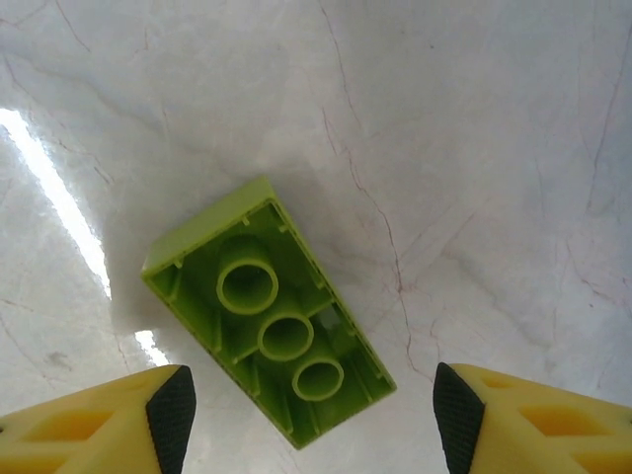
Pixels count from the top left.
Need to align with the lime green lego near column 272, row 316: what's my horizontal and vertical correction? 9 mm left / 18 mm up
